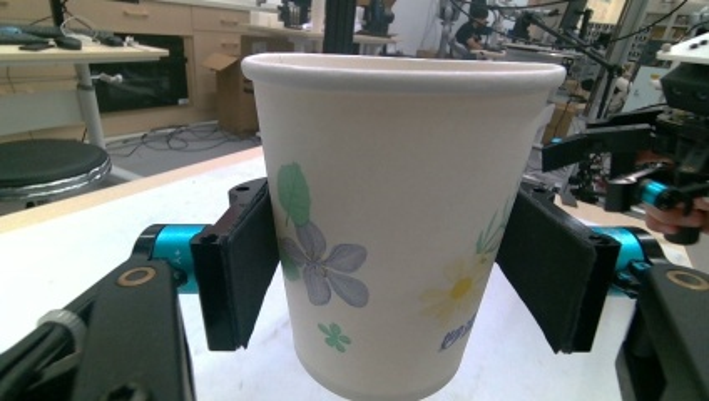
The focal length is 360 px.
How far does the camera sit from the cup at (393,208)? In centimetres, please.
6.9 centimetres

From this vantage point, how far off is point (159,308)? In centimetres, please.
5.8 centimetres

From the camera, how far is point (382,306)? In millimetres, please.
80 millimetres

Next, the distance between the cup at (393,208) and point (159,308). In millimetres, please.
43 millimetres

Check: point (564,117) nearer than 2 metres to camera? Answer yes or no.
no

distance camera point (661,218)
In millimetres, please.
298 millimetres

